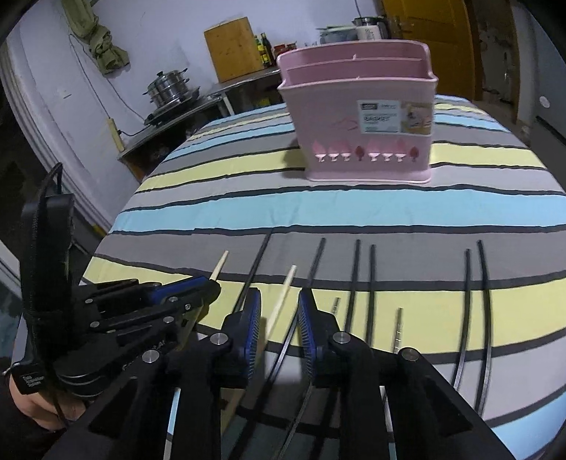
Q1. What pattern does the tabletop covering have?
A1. It has stripes in blue, yellow, grey and black.

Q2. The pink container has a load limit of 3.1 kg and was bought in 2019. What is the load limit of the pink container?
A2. The load limit of the pink container is 3.1 kg.

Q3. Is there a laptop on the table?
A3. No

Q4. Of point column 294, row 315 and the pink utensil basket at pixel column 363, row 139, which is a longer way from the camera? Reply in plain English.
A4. Farther: the pink utensil basket at pixel column 363, row 139

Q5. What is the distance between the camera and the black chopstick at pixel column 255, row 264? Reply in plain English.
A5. Approximately 19.3 cm.

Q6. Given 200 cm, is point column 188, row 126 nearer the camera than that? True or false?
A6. true

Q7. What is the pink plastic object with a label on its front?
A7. A basket

